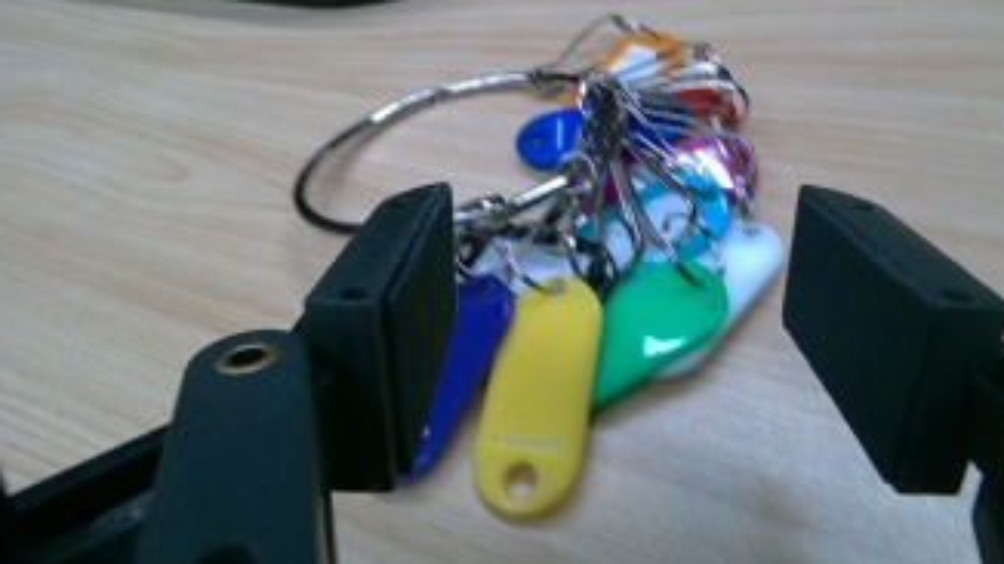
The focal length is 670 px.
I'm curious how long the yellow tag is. 4.7 centimetres.
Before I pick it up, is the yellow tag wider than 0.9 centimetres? Yes.
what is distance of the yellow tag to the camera 12.7 centimetres.
